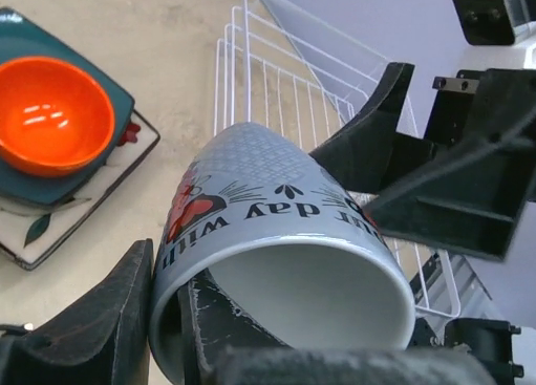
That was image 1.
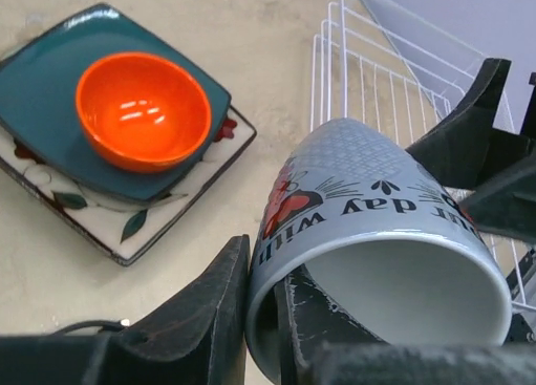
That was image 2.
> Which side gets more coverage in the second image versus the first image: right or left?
Left
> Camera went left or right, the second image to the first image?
Right
